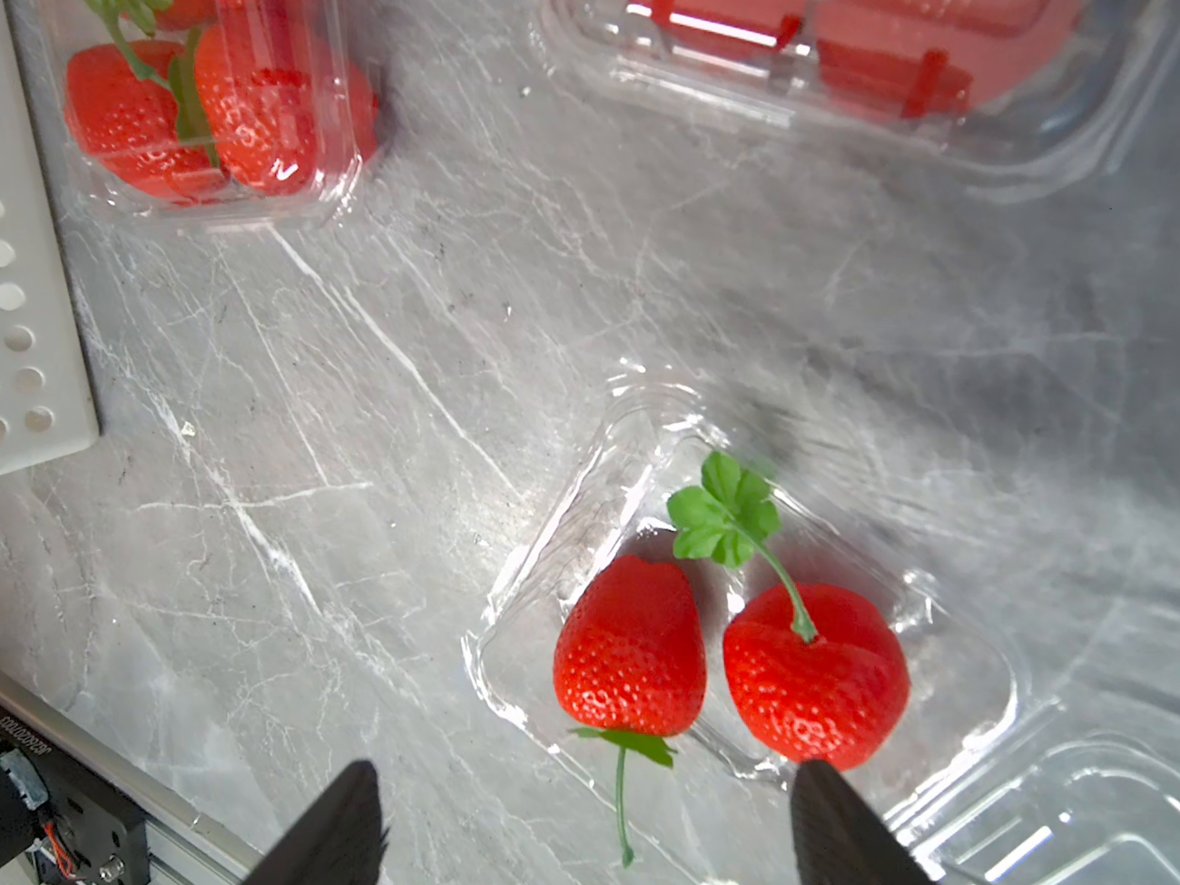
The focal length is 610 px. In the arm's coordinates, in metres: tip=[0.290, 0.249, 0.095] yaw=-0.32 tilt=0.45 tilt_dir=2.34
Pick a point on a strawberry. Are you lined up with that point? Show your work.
Strawberry: at (626, 669)
Going straight down, the gripper lands at: (710, 569)
Error right in the picture ≈ -0.012 m
Error up in the picture ≈ -0.012 m
Picture right, in the arm's axes = (cos(yaw), sin(yaw)) = (cos(-0.32), sin(-0.32)) = (0.949, -0.315)
Picture up, in the arm's axes = (-sin(yaw), cos(yaw)) = (0.315, 0.949)
Move = error right · picture right + error up · picture up = -0.012 · (0.949, -0.315) + (-0.012) · (0.315, 0.949) = (-0.015, -0.008) m
Goal = tip + move = (0.290, 0.249) + (-0.015, -0.008) = (0.275, 0.241) m
Length of the move = √((-0.015)² + (-0.008)²) = 0.017 m
Lined up (within 0.02 m)? 0.017 < 0.02, so yes
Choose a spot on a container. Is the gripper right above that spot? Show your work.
Container: at (978, 41)
Going straight down, the gripper lands at: (710, 569)
Error right in the picture ≈ 0.043 m
Error up in the picture ≈ 0.106 m
Picture right, in the arm's axes = (cos(yaw), sin(yaw)) = (cos(-0.32), sin(-0.32)) = (0.949, -0.315)
Picture up, in the arm's axes = (-sin(yaw), cos(yaw)) = (0.315, 0.949)
Move = error right · picture right + error up · picture up = 0.043 · (0.949, -0.315) + 0.106 · (0.315, 0.949) = (0.074, 0.087) m
Goal = tip + move = (0.290, 0.249) + (0.074, 0.087) = (0.364, 0.336) m
Length of the move = √(0.074² + 0.087²) = 0.114 m
Lined up (within 0.02 m)? 0.114 ≥ 0.02, so no
